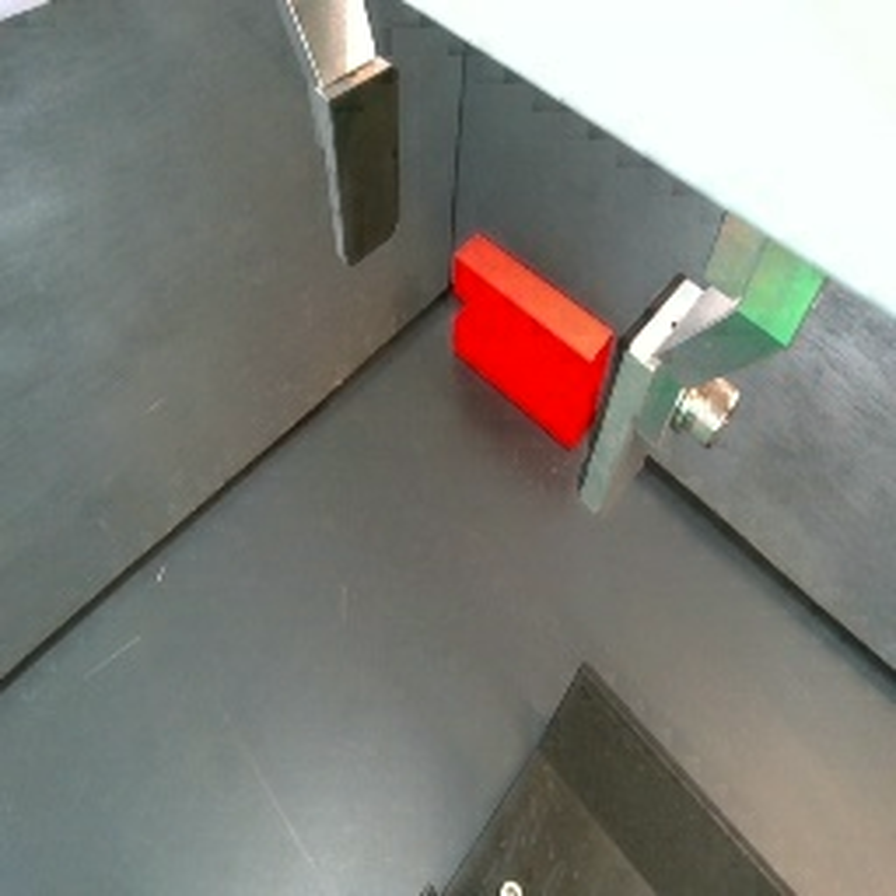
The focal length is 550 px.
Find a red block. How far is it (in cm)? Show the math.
Position in the image: (533, 344)
Edge pixels: (491, 378), (561, 296)
Apparent size = √((561 - 491)² + (378 - 296)²) = 108 px
Physical size ≈ 6.6 cm
Distance = focal length × physical size / apparent size = 550 × 6.6 / 108 = 33.6 cm
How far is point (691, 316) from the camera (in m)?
0.10
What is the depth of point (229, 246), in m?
0.33
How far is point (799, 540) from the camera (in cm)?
29.4
